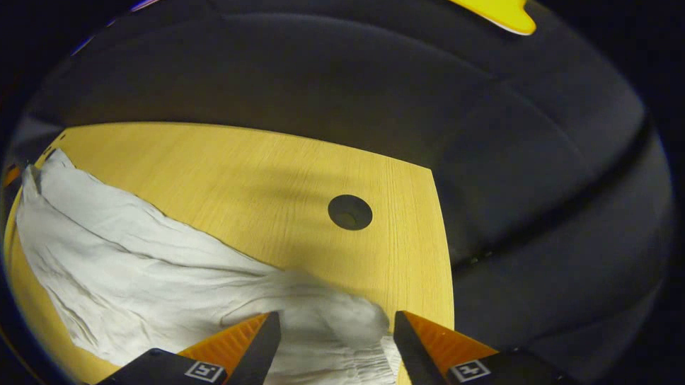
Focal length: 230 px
Quick check: how far is the surface at column 480, row 93 from the surface at column 277, row 219? Answer in a sentence. Answer: The direct distance between the surface at column 480, row 93 and the surface at column 277, row 219 works out to 30 cm.
Quick check: how far is the surface at column 153, row 223 from the surface at column 283, row 63? Answer in a sentence. Answer: The direct distance between the surface at column 153, row 223 and the surface at column 283, row 63 works out to 25 cm.
Quick check: how far is the surface at column 425, row 279 from the surface at column 209, row 64? Answer in a sentence. Answer: The direct distance between the surface at column 425, row 279 and the surface at column 209, row 64 works out to 39 cm.
How far from the camera would you say the surface at column 153, row 223 is? Answer in a sentence. Answer: Looking through the camera, the surface at column 153, row 223 is about 19 cm away.
How far does the camera sit from the surface at column 209, row 64? Answer in a sentence. Answer: From the viewpoint of this photo, the surface at column 209, row 64 is 20 cm away.
I want to know how far the surface at column 291, row 376 is from the camera. Answer in a sentence. Answer: From the viewpoint of this photo, the surface at column 291, row 376 is 12 cm away.
How far does the camera sit from the surface at column 283, row 63? Answer in a sentence. Answer: The surface at column 283, row 63 lies at roughly 22 cm from the camera.
how far away is the surface at column 277, row 219 from the camera in this shot
Answer in a sentence. Answer: The camera sees the surface at column 277, row 219 at a depth of 24 cm.
